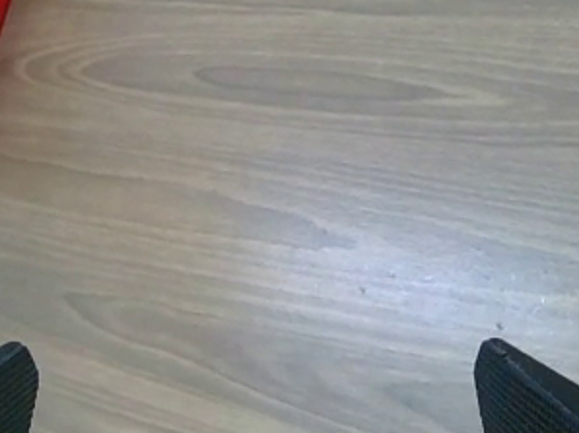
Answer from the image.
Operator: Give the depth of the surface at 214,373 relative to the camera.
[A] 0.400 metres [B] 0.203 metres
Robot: A
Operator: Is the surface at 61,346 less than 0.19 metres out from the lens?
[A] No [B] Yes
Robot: A
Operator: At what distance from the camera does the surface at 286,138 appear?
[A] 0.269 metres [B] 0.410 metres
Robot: B
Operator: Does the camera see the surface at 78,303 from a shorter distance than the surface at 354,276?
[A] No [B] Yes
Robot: A
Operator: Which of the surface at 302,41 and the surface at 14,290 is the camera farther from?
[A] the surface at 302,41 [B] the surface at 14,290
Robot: B
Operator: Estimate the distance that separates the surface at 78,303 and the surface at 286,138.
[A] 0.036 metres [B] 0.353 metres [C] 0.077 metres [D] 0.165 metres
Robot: D
